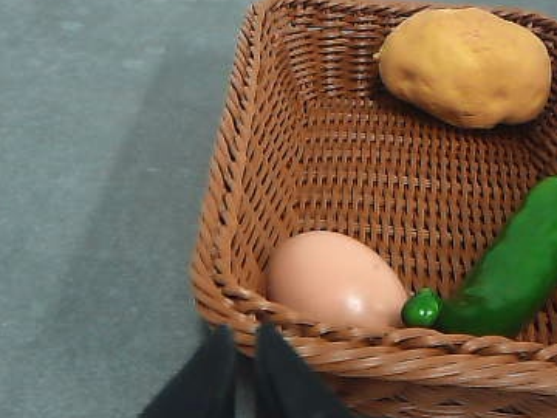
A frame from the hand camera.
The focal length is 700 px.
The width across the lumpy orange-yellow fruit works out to 0.06 meters.
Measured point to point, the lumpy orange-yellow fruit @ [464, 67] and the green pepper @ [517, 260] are 0.14 meters apart.
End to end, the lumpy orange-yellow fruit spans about 0.09 meters.
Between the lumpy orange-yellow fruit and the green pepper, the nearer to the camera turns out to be the green pepper.
